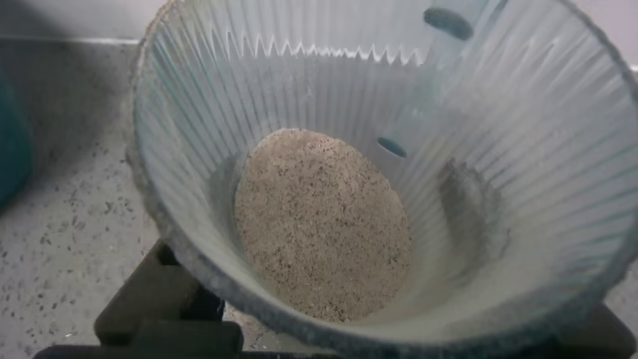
Q1. In this photo, does the surface at <76, 86> lie less than 20 inches from the point the shot was taken from? Yes or no?
A1. Yes

Q2. In this photo, does the surface at <63, 95> lie less than 17 inches from the point the shot was taken from? Yes or no?
A2. Yes

Q3. In this photo, does the surface at <137, 42> lie less than 5 inches from the point the shot was taken from? Yes or no?
A3. No

Q4. In this photo, does the surface at <78, 278> lie less than 2.9 inches from the point the shot was taken from? Yes or no?
A4. No

Q5. In this photo, does the surface at <18, 182> lie less than 3 inches from the point the shot was taken from? Yes or no?
A5. No

Q6. In this photo, does the surface at <72, 264> lie less than 4 inches from the point the shot was taken from? Yes or no?
A6. No

Q7. I want to know how far the surface at <19, 332> is from the camera. Measure in inches. Number only.
A7. 5.8

